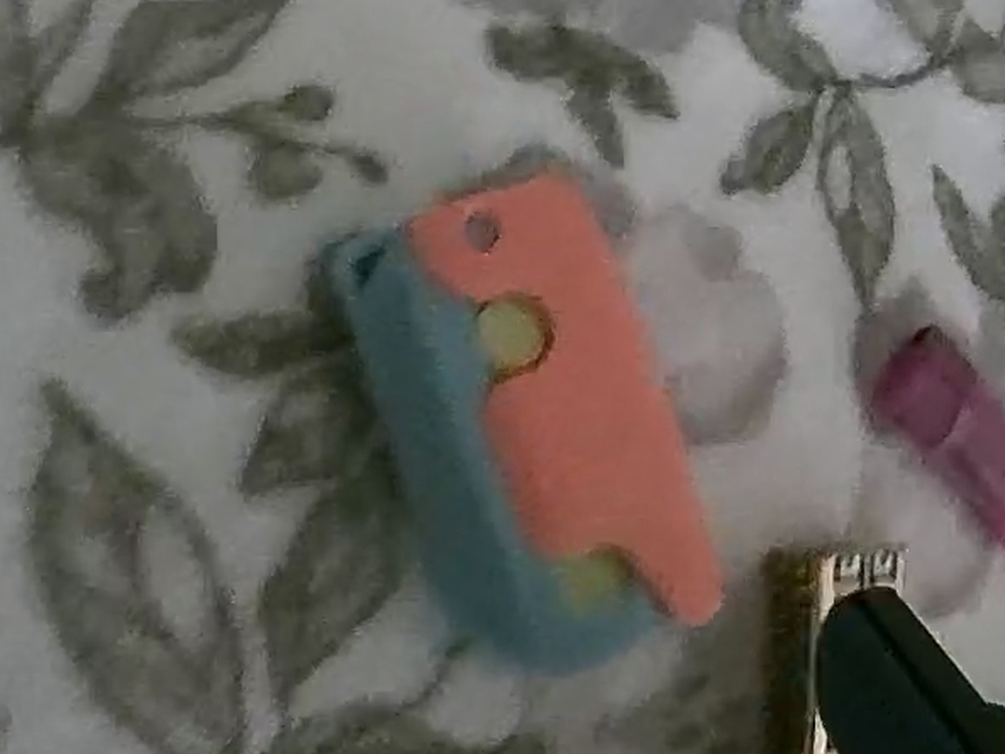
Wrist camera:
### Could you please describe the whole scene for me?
A coral-orange and blue plastic-looking object with yellow round parts rests on a pale fabric printed with grey-green leaves and flowers. A slim magenta object is partly in view at the right edge. A dark piece with a shiny gold-coloured part, possibly the gripper, reaches in from the lower right corner.

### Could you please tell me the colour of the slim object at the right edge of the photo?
Pinkish purple (magenta)

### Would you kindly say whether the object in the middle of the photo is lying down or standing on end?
It is lying down on the patterned fabric.

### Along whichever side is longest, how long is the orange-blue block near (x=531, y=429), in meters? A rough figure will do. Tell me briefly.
The longest measurement of the orange-blue block near (x=531, y=429) is around 0.07 m.

